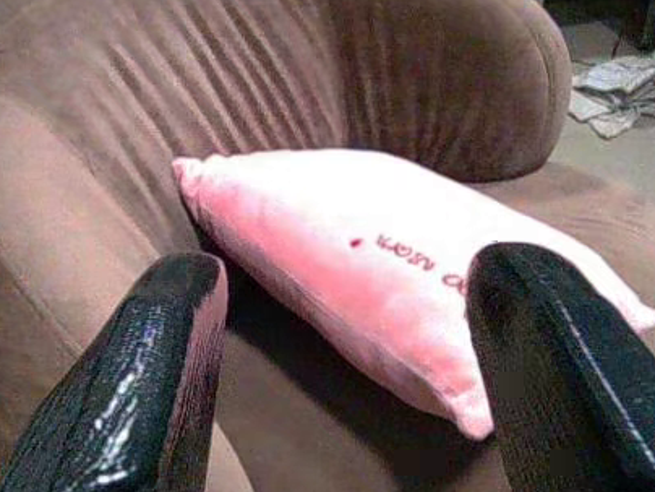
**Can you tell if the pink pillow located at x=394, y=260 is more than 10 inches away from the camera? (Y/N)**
Y.

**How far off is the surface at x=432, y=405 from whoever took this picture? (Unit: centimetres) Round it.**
45 centimetres.

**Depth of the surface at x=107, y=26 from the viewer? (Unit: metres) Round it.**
0.61 metres.

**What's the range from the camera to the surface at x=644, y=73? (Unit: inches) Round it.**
63 inches.

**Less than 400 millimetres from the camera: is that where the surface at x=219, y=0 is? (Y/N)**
N.

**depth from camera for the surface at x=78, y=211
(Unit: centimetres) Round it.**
49 centimetres.

